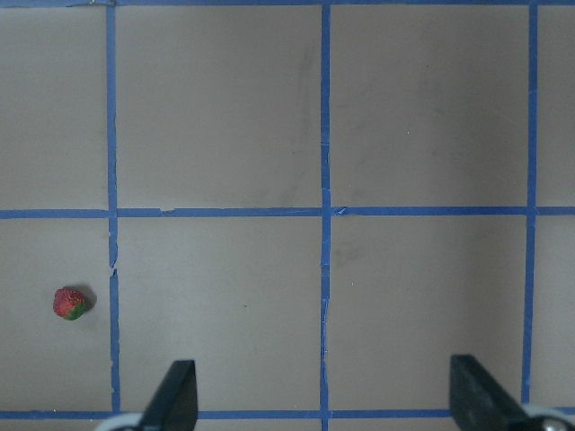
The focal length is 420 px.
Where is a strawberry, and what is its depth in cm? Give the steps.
Location: (68, 300)
Opposite edges: (69, 288), (69, 320)
Span in pixels = 320 − 288 = 32 px
Actual span ≈ 3.4 cm
Depth = focal length × actual span ÷ span in pixels = 420 × 3.4 ÷ 32 = 44.6 cm
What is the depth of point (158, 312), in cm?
48.0
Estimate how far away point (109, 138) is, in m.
0.470
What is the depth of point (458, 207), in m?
0.476
